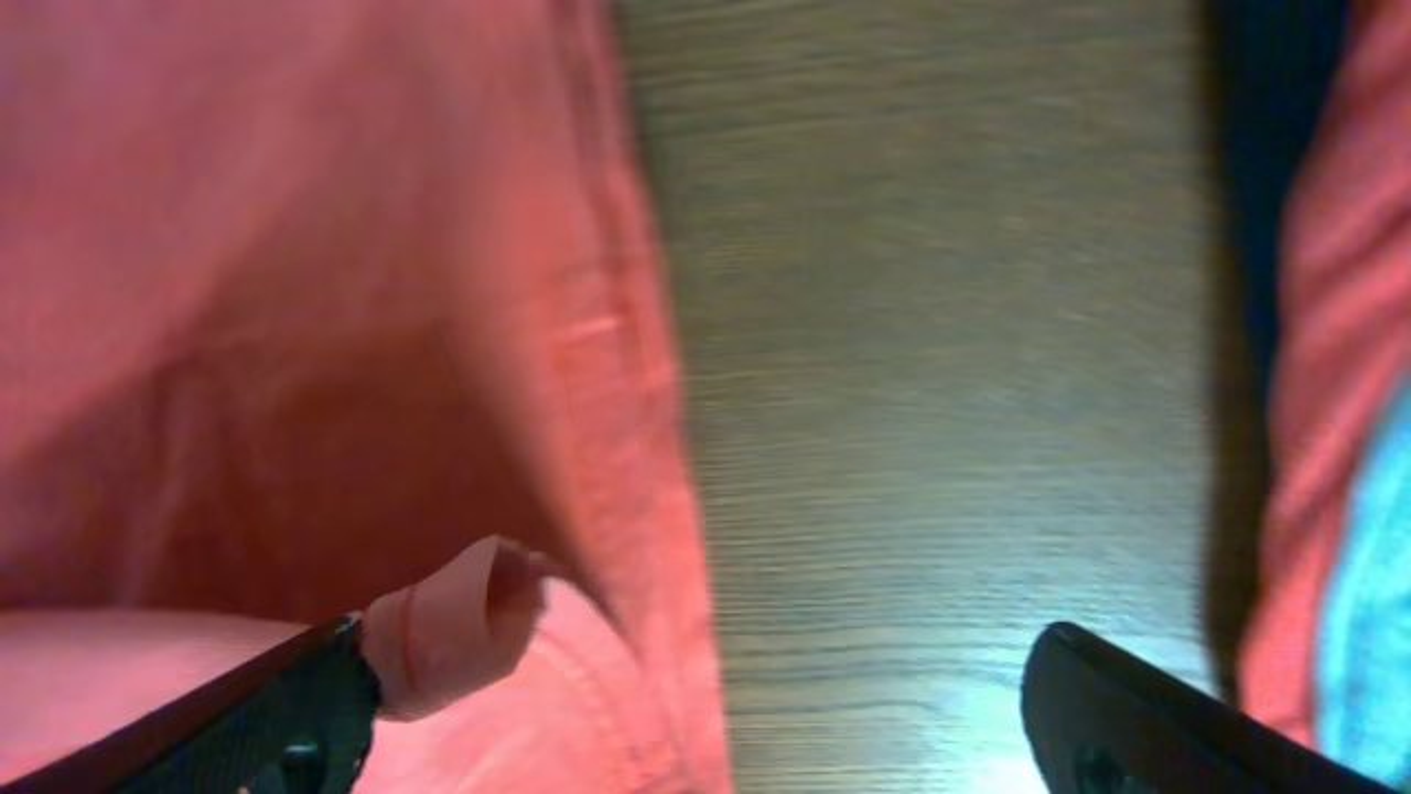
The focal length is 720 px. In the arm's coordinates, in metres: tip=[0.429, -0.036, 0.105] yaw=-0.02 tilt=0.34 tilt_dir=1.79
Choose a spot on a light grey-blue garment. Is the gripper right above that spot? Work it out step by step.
Light grey-blue garment: pixel (1363, 631)
Spot straight below the gripper: (733, 477)
Error right in the picture ≈ 0.156 m
Error up in the picture ≈ -0.030 m
Picture right, in the arm's axes = (cos(yaw), sin(yaw)) = (cos(-0.02), sin(-0.02)) = (1.000, -0.020)
Picture up, in the arm's axes = (-sin(yaw), cos(yaw)) = (0.020, 1.000)
Move = error right × picture right + error up × picture up = 0.156 × (1.000, -0.020) + (-0.030) × (0.020, 1.000) = (0.155, -0.033) m
Goal = tip + move = (0.429, -0.036) + (0.155, -0.033) = (0.584, -0.069) m
Distance to move = √(0.155² + (-0.033)²) = 0.158 m
Lined up (within 0.02 m)? 0.158 ≥ 0.02, so no
